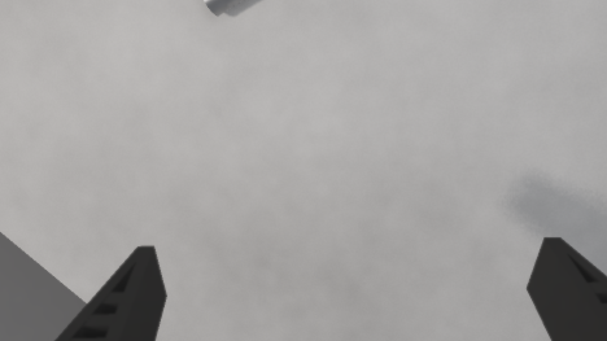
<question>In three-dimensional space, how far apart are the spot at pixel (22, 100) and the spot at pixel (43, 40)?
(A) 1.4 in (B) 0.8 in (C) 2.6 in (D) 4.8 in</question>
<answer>A</answer>
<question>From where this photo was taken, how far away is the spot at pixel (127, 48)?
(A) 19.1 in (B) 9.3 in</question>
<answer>B</answer>
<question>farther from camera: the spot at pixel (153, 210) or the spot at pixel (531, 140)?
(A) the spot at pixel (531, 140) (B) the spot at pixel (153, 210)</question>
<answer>B</answer>
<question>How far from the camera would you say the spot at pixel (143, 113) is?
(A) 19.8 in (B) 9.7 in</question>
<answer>B</answer>
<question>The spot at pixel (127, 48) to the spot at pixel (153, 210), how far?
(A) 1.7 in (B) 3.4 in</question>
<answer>B</answer>
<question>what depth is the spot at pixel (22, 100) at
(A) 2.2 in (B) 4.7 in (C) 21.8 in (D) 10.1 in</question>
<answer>D</answer>
